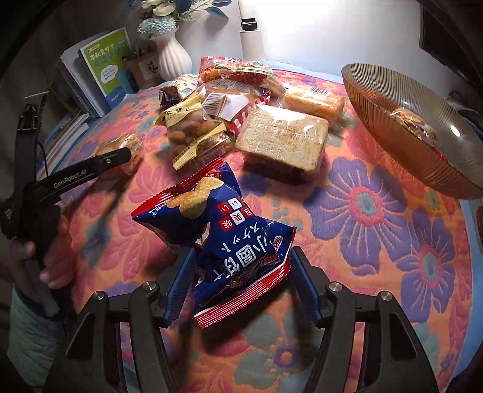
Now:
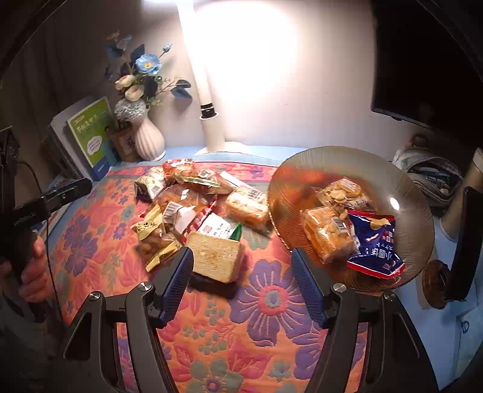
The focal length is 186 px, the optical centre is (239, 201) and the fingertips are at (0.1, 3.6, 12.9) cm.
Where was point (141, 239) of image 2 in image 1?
[171, 125]
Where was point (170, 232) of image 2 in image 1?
[214, 118]
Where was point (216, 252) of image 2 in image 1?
[295, 129]
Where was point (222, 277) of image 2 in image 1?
[304, 163]
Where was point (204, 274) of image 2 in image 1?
[276, 158]
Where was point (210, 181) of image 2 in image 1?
[265, 70]
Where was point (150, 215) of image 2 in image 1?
[185, 102]
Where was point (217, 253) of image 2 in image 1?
[296, 130]
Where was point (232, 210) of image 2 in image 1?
[293, 105]
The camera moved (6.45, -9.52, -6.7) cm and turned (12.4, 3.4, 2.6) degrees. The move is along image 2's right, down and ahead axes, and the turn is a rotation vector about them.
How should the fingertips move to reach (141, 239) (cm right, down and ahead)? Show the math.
Match in image 1: (171, 125)
Lens distortion: too large to triangulate
Estimated depth ≈ 25.0 cm
Right of the camera ≈ -14.9 cm
Down from the camera ≈ 5.7 cm
Offset = (right, down, depth) - fingertips = (-14.9, 5.7, 25.0) - (0.1, 3.6, 12.9) = (-15.0, 2.1, 12.1) cm
Would the fingertips close on that exact spot? no
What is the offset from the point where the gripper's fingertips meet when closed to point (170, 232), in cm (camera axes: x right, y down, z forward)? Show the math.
Match in image 1: (214, 118)
Lens distortion: too large to triangulate
Estimated depth ≈ 29.5 cm
Right of the camera ≈ -11.7 cm
Down from the camera ≈ 5.2 cm
Offset = (right, down, depth) - fingertips = (-11.7, 5.2, 29.5) - (0.1, 3.6, 12.9) = (-11.8, 1.6, 16.6) cm
Would the fingertips close on that exact spot? no
